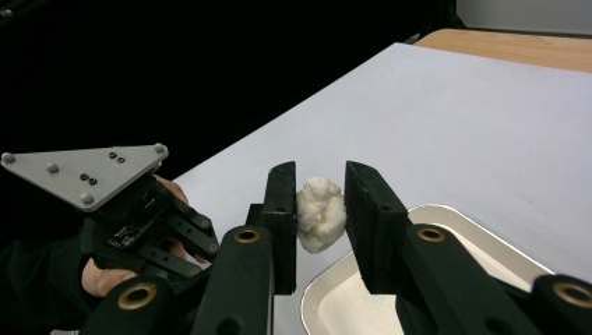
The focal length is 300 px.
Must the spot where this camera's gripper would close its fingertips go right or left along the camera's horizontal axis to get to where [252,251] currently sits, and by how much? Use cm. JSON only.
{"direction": "left", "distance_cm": 1.8}

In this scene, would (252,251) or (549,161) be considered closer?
(252,251)

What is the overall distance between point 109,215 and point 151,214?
34 mm

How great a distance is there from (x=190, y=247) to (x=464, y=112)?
1.057ft

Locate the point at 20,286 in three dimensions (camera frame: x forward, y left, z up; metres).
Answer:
(0.255, 0.232, -0.101)

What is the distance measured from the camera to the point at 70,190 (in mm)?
157

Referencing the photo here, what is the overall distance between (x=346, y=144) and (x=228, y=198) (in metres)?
0.176

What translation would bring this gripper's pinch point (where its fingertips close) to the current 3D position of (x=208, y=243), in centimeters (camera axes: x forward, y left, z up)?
(9.2, 6.7, -4.5)

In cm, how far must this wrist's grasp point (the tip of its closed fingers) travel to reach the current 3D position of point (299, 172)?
28.2

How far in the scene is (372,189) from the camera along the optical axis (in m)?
0.083

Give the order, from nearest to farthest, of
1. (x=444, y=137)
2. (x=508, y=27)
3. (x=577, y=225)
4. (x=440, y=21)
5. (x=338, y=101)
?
(x=577, y=225) < (x=444, y=137) < (x=338, y=101) < (x=508, y=27) < (x=440, y=21)

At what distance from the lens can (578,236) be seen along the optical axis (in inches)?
8.15

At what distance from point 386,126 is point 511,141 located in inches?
5.46

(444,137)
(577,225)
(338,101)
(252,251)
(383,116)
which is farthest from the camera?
(338,101)

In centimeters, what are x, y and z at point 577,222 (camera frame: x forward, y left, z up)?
(21.3, -19.9, -3.9)

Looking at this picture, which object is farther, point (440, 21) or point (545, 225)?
point (440, 21)

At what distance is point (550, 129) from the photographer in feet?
0.921

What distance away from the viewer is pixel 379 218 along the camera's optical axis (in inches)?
2.85

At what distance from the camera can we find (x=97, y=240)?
7.34 inches

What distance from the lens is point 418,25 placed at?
115.4 centimetres

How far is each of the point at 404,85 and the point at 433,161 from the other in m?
0.174

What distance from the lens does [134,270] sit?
0.186 metres

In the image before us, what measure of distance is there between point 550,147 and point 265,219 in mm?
304

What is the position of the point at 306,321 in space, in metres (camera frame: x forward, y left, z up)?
(0.227, -0.008, -0.116)

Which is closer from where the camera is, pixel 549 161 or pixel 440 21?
pixel 549 161

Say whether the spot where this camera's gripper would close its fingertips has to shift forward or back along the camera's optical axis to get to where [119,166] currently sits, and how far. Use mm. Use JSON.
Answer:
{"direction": "forward", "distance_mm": 58}

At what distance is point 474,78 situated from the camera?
1.260 ft
